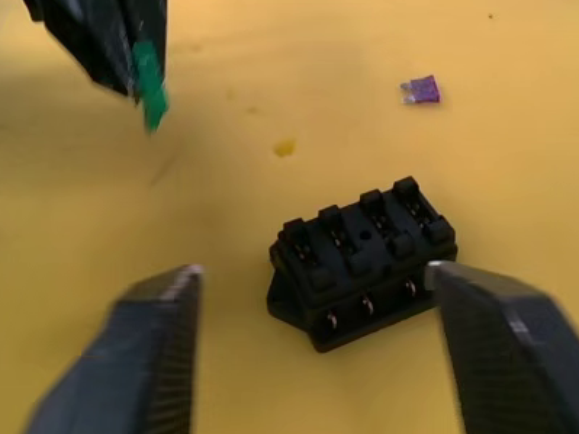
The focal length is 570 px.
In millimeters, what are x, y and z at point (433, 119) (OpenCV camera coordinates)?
(70, -47, 280)

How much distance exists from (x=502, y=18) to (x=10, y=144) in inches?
11.06

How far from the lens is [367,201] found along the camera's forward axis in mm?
218

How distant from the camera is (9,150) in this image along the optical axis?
0.295m

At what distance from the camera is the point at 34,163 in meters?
0.287

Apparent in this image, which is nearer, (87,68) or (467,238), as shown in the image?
(87,68)

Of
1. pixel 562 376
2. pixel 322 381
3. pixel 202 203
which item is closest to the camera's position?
pixel 562 376

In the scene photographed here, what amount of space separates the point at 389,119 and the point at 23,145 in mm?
191

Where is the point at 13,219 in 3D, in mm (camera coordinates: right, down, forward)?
(-130, 1, 263)

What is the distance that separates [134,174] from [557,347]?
0.778ft

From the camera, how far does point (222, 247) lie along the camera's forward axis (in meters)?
0.244

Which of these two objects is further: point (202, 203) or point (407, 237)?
point (202, 203)

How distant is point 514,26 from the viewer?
12.65 inches

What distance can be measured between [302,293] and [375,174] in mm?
81

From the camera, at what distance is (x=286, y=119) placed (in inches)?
11.48

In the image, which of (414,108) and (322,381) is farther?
(414,108)

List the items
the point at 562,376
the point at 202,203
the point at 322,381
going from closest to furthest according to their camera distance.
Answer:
the point at 562,376
the point at 322,381
the point at 202,203

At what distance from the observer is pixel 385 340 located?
211mm

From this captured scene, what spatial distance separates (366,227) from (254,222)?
5.6 cm

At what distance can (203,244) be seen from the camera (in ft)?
0.806

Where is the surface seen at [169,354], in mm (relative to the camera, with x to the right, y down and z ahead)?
(-15, 17, 69)

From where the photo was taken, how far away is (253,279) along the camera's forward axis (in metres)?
0.233

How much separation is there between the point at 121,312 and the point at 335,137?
21.8 cm
